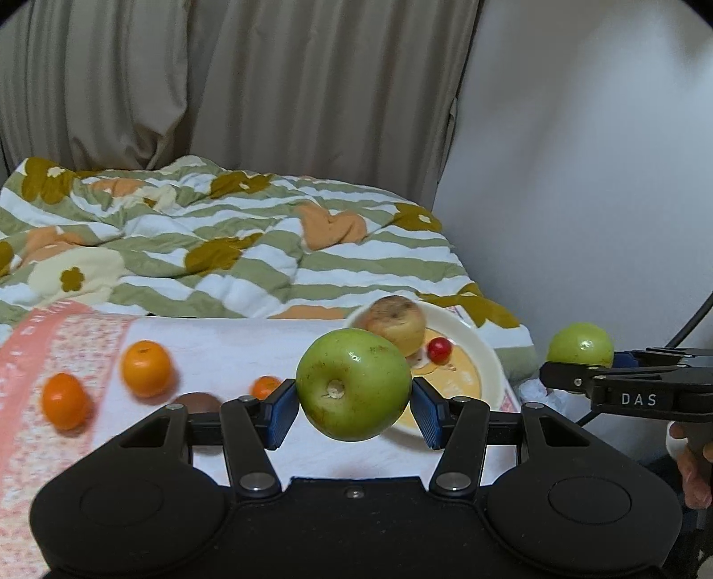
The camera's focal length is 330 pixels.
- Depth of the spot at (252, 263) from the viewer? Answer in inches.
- 27.5 in.
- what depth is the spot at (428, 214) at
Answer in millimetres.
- 1212 mm.
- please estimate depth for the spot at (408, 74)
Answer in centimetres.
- 112.0 cm.
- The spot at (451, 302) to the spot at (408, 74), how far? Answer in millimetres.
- 1057 mm.
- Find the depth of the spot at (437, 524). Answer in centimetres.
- 4.9 cm.
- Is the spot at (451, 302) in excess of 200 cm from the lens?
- No.
